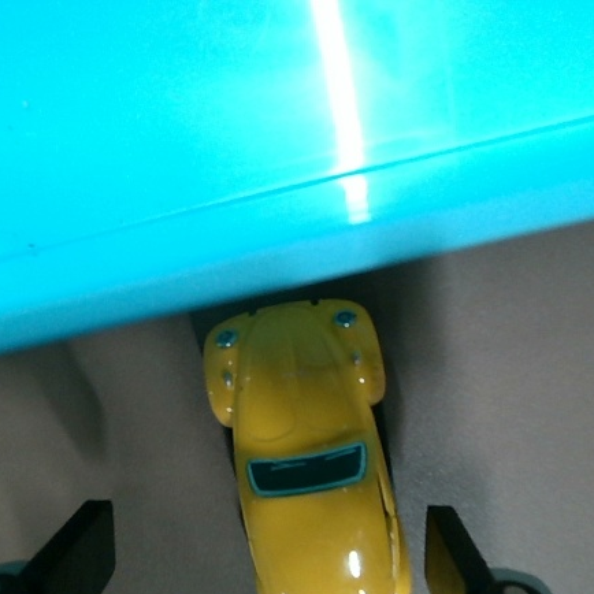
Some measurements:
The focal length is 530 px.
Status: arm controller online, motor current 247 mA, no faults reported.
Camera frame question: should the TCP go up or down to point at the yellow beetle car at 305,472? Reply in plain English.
Go up.

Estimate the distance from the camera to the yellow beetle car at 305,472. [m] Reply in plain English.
Its depth is about 0.139 metres.

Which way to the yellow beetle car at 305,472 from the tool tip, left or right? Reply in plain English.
Should be right.

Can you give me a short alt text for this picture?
A yellow toy car sits on a grey surface beside a bright blue object, with dark gripper fingers near the bottom corners.

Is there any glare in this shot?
Yes, a bright streak on the blue surface

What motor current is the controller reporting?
The controller is reporting a motor current of 247 mA.

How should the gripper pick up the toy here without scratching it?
Grip its sides gently

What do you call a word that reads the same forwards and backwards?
It is called a palindrome.

